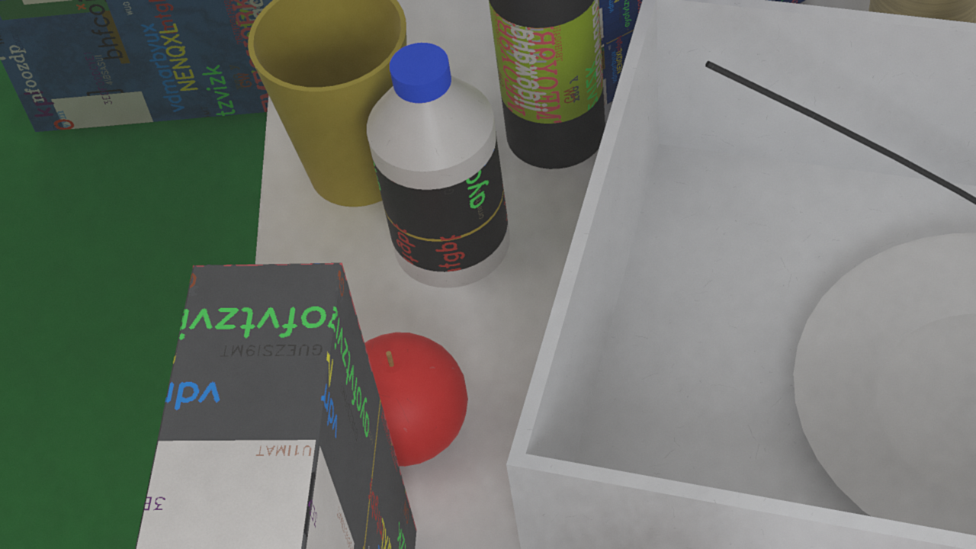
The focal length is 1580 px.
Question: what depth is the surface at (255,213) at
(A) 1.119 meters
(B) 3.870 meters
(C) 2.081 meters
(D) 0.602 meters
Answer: C

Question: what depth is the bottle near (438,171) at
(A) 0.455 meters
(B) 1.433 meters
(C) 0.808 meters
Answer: C

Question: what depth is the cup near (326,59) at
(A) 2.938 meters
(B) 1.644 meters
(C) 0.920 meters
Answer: C

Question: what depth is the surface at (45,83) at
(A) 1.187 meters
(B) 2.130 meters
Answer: B

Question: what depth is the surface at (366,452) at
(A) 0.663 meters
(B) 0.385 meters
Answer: A

